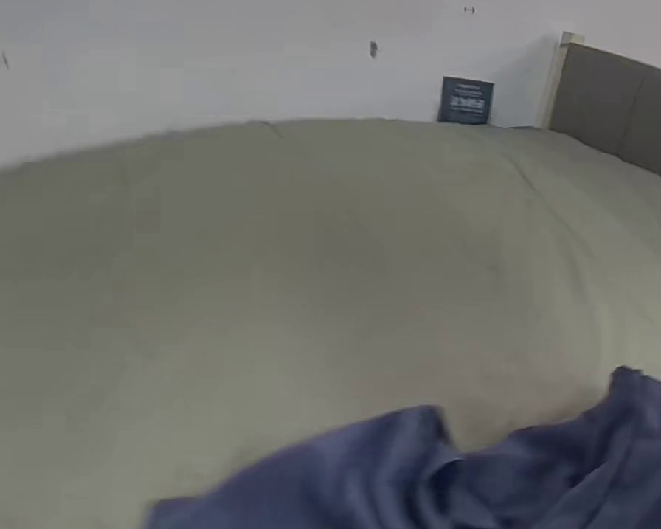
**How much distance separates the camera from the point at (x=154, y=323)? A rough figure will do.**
Around 38 cm.

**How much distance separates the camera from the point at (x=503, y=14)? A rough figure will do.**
Around 107 cm.

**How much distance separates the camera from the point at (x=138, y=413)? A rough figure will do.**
Around 29 cm.

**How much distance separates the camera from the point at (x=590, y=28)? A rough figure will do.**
Around 111 cm.

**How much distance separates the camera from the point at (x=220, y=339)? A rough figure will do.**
Around 36 cm.

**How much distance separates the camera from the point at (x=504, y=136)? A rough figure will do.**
Around 106 cm.

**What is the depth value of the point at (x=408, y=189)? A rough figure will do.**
It's roughly 67 cm from the lens.

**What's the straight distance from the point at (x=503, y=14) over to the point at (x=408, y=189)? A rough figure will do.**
The distance is about 84 cm.

